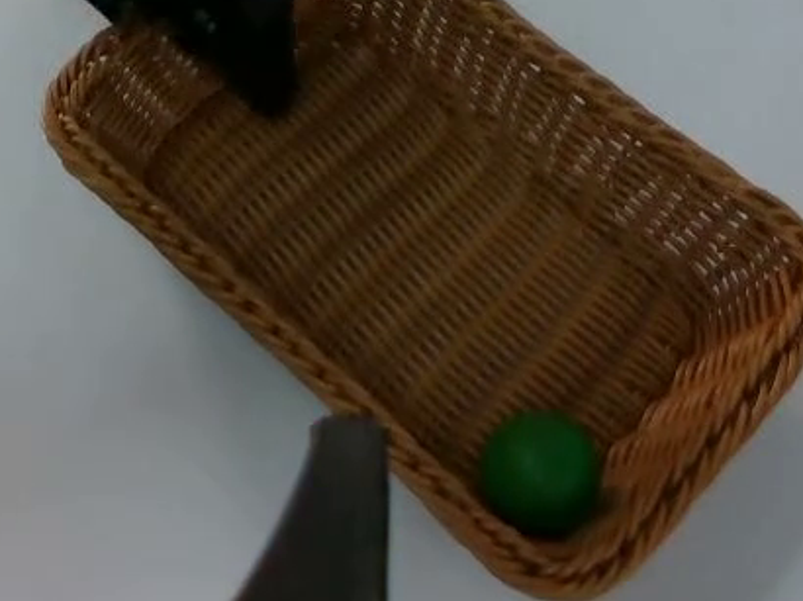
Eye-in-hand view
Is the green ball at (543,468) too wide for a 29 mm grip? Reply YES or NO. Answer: YES.
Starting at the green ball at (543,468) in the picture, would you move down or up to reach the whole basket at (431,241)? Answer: up
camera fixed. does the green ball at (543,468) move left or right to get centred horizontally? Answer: left
